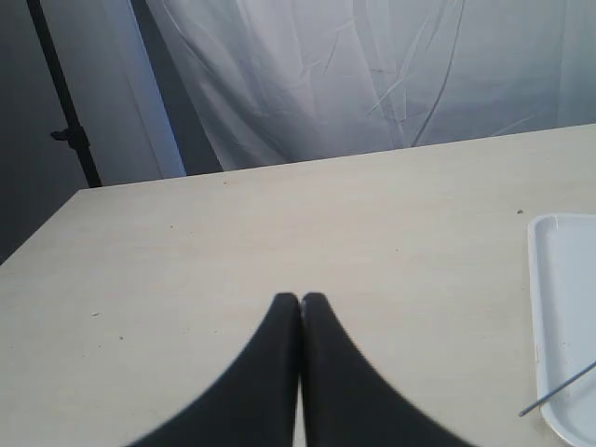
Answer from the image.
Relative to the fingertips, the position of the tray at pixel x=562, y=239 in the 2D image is higher.
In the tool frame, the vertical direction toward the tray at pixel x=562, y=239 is down.
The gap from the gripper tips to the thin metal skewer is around 0.250 meters.
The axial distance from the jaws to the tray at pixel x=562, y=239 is 0.293 meters.
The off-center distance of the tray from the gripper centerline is 0.247 meters right.
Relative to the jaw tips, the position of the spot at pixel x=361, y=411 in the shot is lower.
